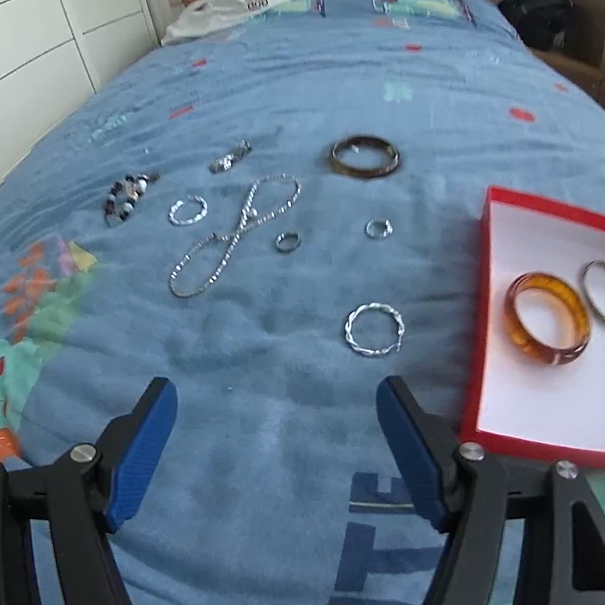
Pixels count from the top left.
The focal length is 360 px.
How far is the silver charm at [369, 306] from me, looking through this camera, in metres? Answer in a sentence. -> The distance from the camera to the silver charm at [369, 306] is 0.238 metres.
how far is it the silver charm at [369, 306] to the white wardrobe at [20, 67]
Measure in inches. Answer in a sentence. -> The direct distance between the silver charm at [369, 306] and the white wardrobe at [20, 67] works out to 56.3 inches.
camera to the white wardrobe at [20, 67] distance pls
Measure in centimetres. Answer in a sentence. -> The white wardrobe at [20, 67] appears at a camera distance of 84.9 centimetres.
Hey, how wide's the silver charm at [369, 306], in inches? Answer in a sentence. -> The width across the silver charm at [369, 306] works out to 1.6 inches.
